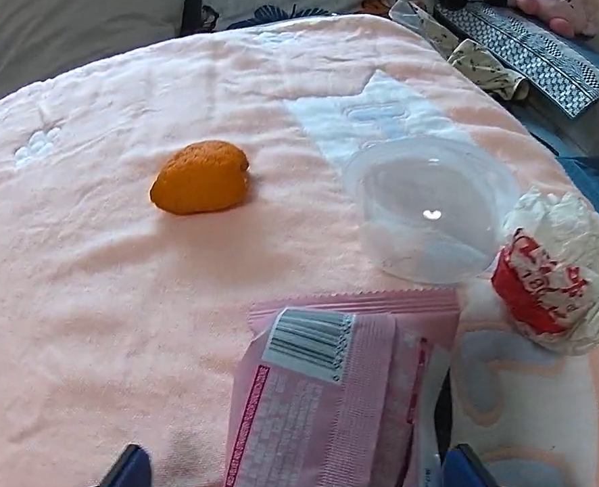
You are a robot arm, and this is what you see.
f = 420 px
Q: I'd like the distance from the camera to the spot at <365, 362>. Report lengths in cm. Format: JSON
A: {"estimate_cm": 11.2}
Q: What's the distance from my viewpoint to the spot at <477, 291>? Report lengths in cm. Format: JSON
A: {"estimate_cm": 16.4}
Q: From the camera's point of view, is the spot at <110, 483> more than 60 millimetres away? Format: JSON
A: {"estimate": true}
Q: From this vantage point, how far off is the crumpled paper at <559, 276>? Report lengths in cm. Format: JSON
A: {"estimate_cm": 11.8}
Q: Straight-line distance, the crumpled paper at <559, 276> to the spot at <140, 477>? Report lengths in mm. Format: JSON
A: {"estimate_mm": 141}
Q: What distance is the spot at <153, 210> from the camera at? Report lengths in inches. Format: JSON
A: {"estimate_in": 7.8}
